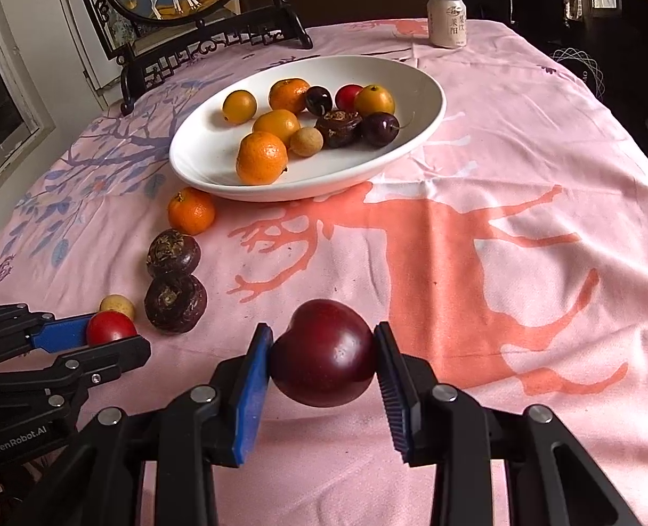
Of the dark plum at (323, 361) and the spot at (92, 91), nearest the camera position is the dark plum at (323, 361).
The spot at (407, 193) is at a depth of 22.0 cm.
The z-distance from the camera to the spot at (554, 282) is 15.3 cm.
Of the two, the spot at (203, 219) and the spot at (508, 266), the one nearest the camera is the spot at (508, 266).
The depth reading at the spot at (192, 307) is 17.3 cm.
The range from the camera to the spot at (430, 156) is 23.9 cm.
